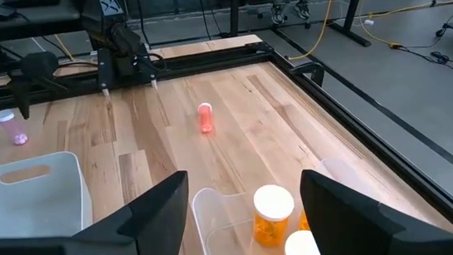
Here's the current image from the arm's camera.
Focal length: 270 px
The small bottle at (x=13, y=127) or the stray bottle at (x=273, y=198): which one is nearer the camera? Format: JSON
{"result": "stray bottle"}
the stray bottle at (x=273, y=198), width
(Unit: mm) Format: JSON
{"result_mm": 38}
